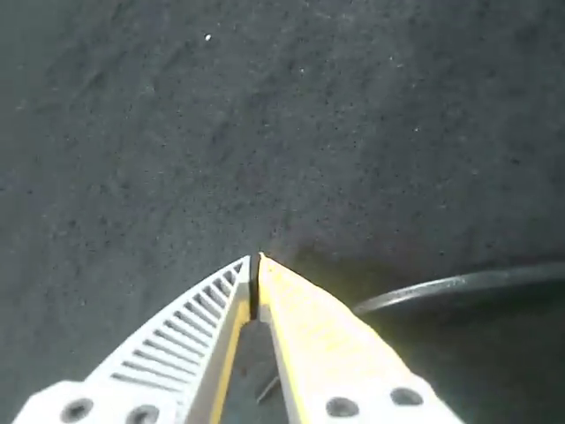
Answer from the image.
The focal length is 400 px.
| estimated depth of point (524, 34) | 4 in |
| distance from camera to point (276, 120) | 5 in |
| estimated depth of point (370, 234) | 5 in |
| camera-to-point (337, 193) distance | 5 in |
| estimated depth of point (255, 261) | 5 in |
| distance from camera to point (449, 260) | 5 in |
